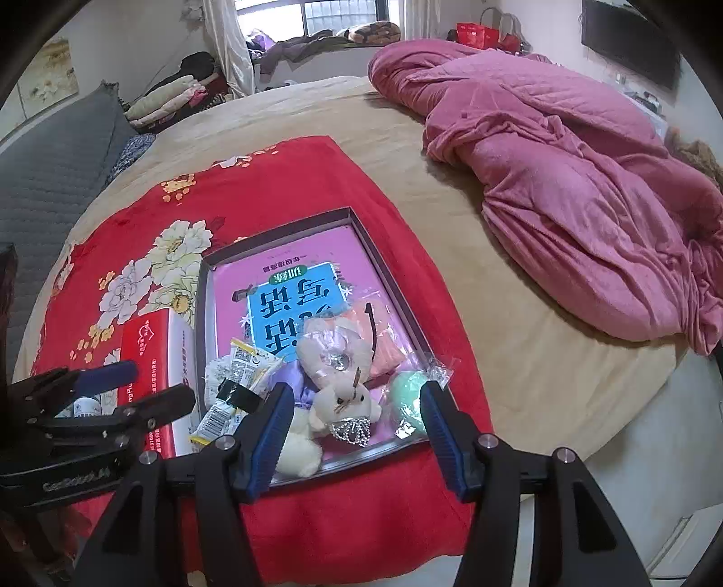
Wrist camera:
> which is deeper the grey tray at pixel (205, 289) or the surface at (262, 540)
The grey tray at pixel (205, 289)
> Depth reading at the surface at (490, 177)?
336 mm
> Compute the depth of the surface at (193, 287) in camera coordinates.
352 mm
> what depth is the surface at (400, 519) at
187 mm
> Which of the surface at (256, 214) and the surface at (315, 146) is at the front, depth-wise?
The surface at (256, 214)
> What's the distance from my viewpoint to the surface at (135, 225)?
472 mm
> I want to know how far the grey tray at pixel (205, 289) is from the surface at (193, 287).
47 mm
